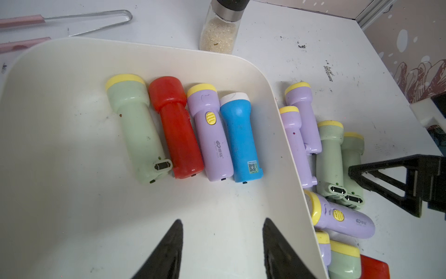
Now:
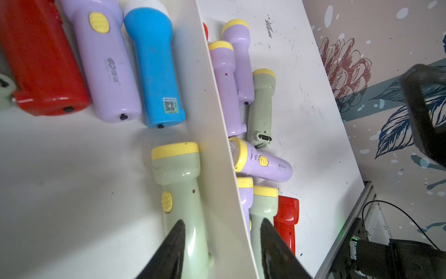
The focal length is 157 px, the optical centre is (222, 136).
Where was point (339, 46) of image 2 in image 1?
[424, 70]
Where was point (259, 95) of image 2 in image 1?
[326, 145]
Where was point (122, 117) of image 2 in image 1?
[222, 179]
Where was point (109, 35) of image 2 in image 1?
[216, 125]
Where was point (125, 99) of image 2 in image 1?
[226, 167]
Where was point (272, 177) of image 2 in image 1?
[349, 232]
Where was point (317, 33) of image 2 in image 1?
[388, 59]
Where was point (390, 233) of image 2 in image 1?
out of view
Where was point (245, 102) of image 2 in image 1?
[312, 153]
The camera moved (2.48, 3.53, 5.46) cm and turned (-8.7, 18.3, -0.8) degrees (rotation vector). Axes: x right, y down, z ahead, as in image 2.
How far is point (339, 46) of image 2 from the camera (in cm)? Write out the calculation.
In image 1: (424, 70)
Lens distortion: small, but non-square pixels can throw off triangulation
Estimated depth ≈ 56.4 cm
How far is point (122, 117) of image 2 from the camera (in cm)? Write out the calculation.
In image 1: (222, 179)
Lens distortion: small
Without the rotation = (222, 179) rotated by (8.7, -18.3, 0.8) degrees = (170, 155)
Disparity in x = 170 - 122 = 48 px
Pixels from centre = 170 - 222 = -52 px
Depth = (focal length · move right - pixels from centre · move ahead) / disparity = (157 · 2.48 - (-52) · 5.46) / 48 = (389.36 - (-283.92)) / 48 = 673.28 / 48 = 14.0 cm
